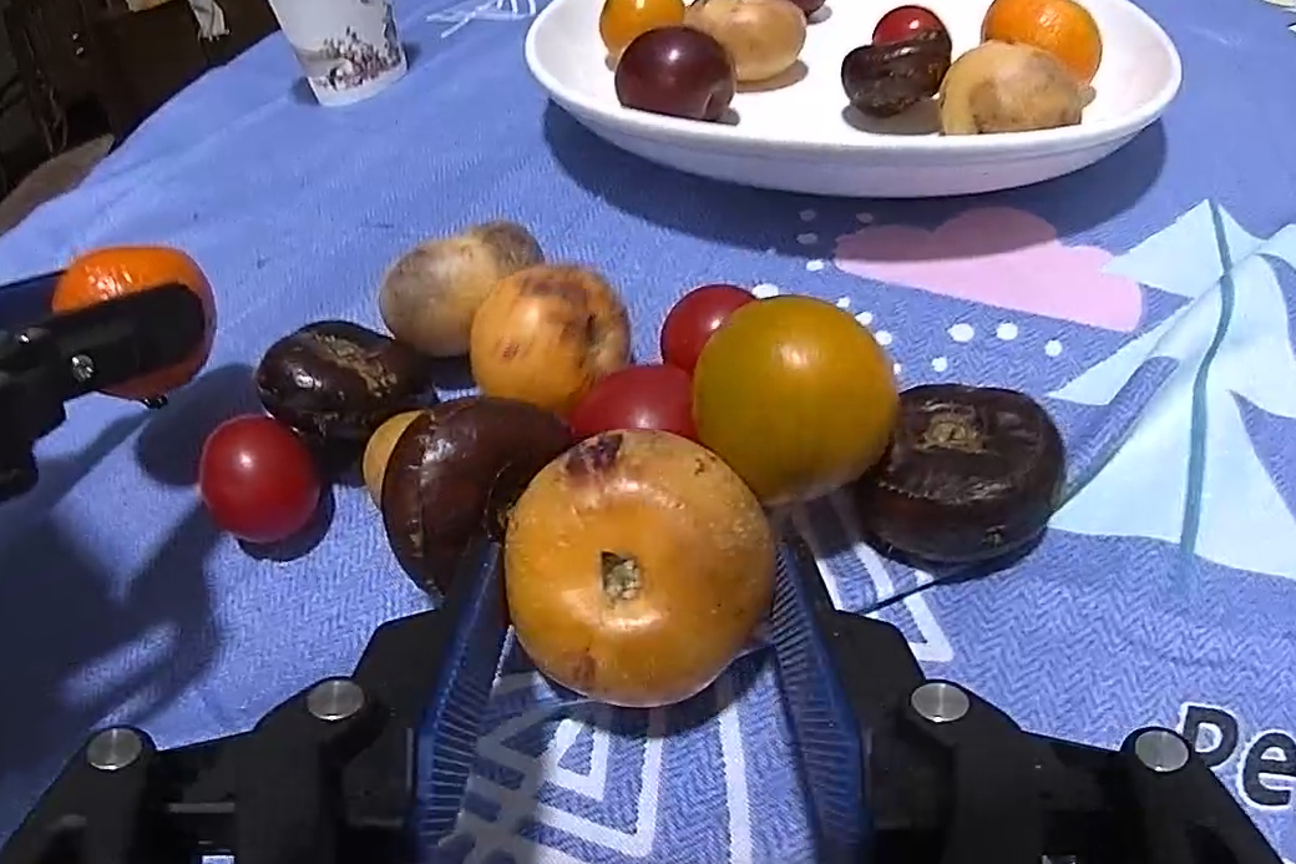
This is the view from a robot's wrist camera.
What does the orange-brown round fruit at (x=639, y=549) measure across (centimetres)? Format: JSON
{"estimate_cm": 4.1}
Which is nearer in depth, the white oval plate at (x=793, y=139) or the dark brown fruit at (x=965, y=481)? Format: JSON
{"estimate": "dark brown fruit"}
i need the depth for the orange-brown round fruit at (x=639, y=549)
Report lengths in centimetres. Format: JSON
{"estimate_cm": 10.9}
